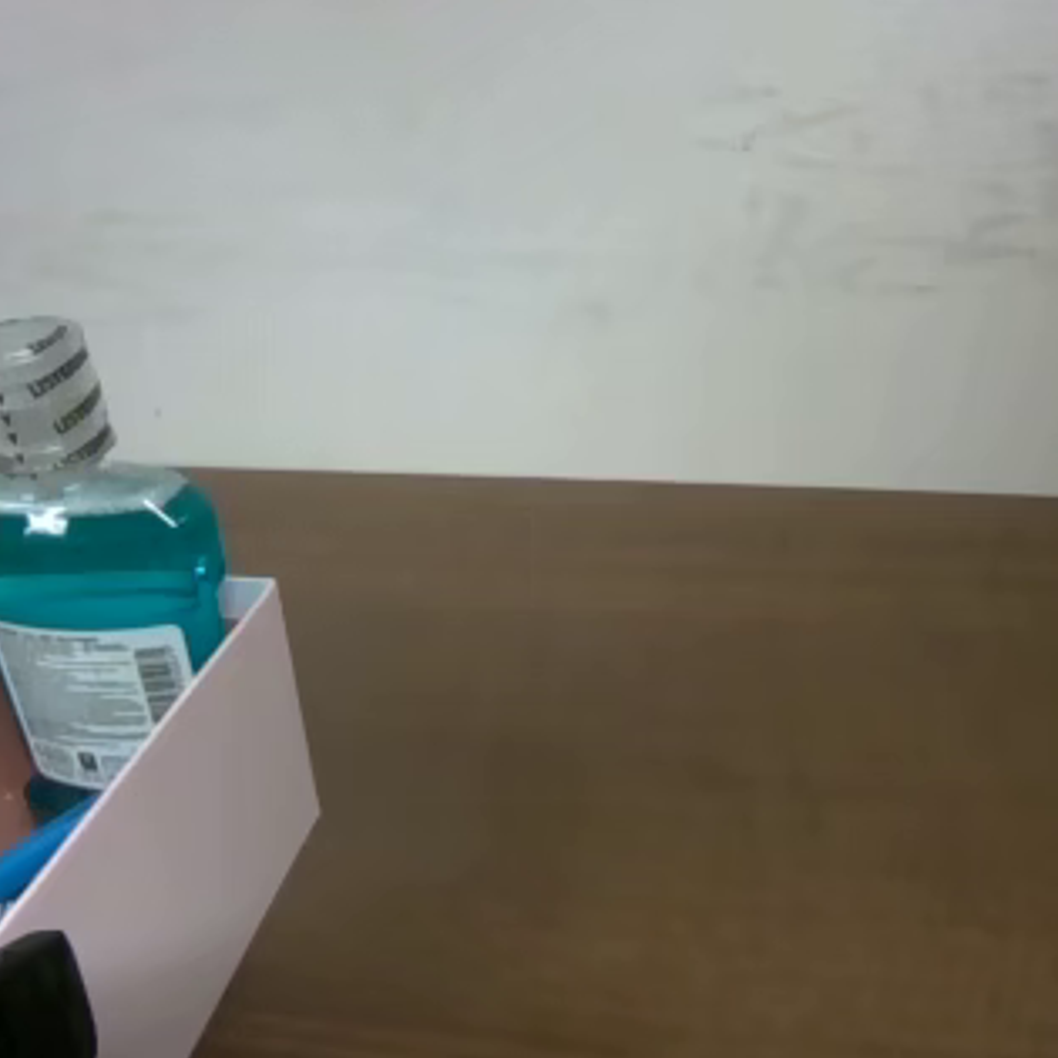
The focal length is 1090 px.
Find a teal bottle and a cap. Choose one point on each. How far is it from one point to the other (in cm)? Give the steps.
Teal bottle: at (72, 532), depth ≈ 27.9 cm
Cap: at (28, 381), depth ≈ 26.7 cm
Difference across the image ≈ 3.7 cm
Depth difference = 27.9 − 26.7 = 1.2 cm
Total distance = √(difference across the image² + depth difference²) = √(3.7² + 1.2²) = 3.9 cm
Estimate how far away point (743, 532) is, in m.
0.57
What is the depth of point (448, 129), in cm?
55.2
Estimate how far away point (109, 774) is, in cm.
32.1
